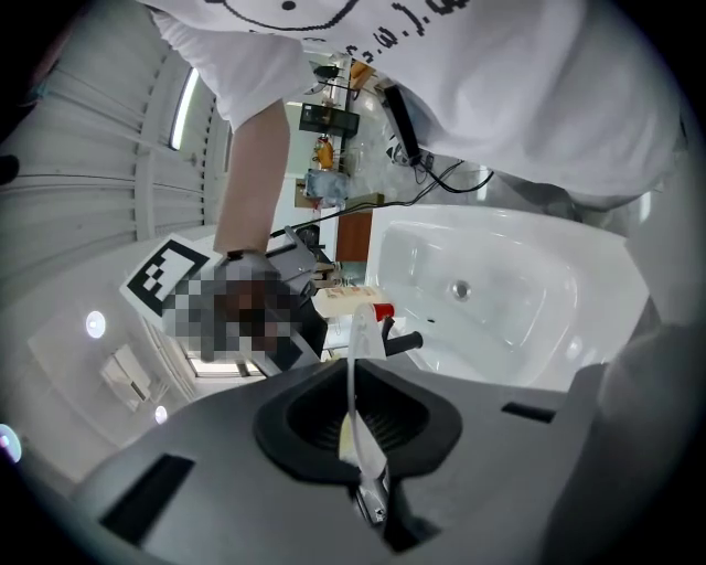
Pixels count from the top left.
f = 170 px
the depth at the surface at <349, 411>?
[A] 7.0 inches
[B] 13.4 inches
[C] 3.7 inches
C
What is the depth value of the surface at <300, 194>?
[A] 72.5 inches
[B] 40.3 inches
[C] 22.5 inches
[D] 130.2 inches
D
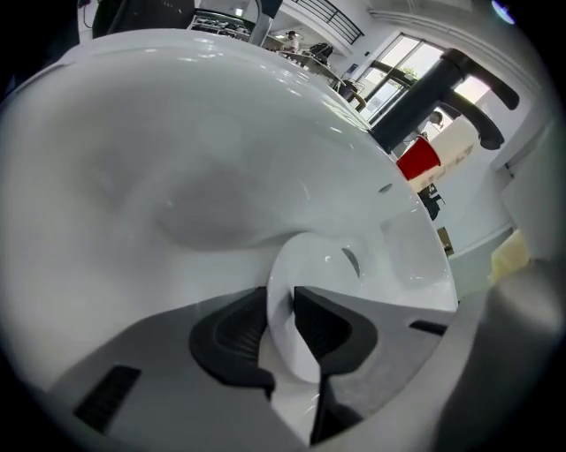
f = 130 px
the depth at the surface at <392, 246>?
[A] 4.5 inches
[B] 10.0 inches
B
What is the depth value of the surface at <380, 128>?
[A] 4.7 inches
[B] 2.2 inches
A
